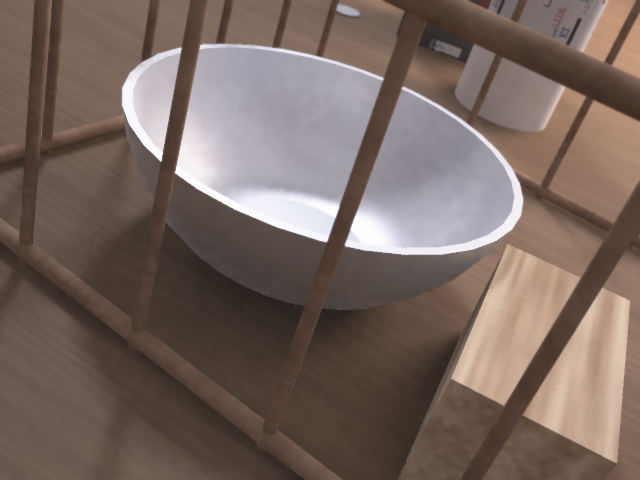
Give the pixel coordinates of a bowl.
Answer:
(300, 169)

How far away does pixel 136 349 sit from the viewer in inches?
7.99

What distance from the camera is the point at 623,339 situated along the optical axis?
0.671 ft

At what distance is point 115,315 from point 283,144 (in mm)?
117

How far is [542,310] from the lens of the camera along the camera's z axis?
20.5 centimetres

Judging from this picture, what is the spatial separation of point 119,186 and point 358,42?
0.866 feet

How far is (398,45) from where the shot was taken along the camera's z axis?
128 mm

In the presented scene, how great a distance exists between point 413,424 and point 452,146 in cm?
11.6

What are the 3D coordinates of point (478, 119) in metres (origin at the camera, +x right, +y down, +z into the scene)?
(0.093, -0.071, 0.428)

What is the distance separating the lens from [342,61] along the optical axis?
0.45m

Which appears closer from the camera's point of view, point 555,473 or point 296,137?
point 555,473

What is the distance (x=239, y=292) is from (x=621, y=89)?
0.15 m

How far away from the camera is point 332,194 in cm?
29.2

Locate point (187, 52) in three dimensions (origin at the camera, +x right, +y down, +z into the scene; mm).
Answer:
(-28, -40, 156)

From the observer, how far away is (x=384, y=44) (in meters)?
0.50

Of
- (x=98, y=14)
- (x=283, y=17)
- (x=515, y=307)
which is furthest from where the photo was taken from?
(x=98, y=14)

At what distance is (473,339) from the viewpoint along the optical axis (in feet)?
0.61

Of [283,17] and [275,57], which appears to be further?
[283,17]
